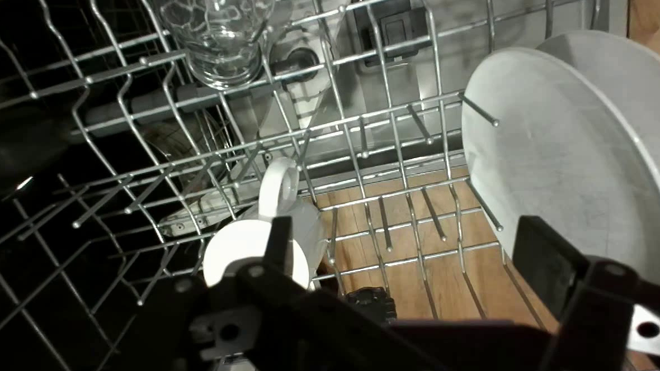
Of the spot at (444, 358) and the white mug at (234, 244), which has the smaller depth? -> the spot at (444, 358)
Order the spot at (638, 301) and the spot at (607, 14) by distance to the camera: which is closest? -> the spot at (638, 301)
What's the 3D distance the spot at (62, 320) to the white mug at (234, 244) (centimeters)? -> 20.1 centimeters
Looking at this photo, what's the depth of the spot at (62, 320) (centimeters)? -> 36.7 centimeters
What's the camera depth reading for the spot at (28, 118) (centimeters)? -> 33.0 centimeters
